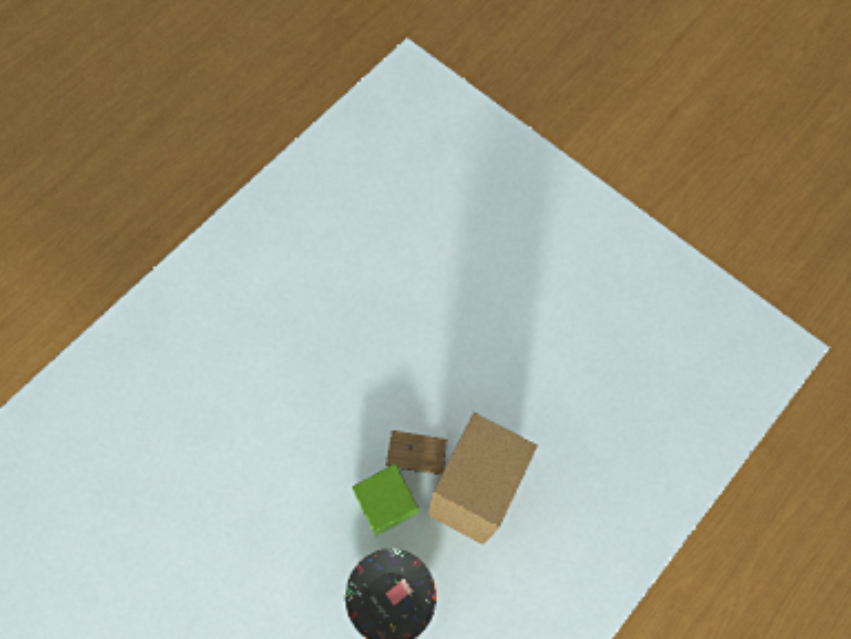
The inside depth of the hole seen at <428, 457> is 3 mm.
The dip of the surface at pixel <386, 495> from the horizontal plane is 0°.
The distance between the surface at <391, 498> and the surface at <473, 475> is 161 mm.
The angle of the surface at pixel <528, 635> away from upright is 90°.
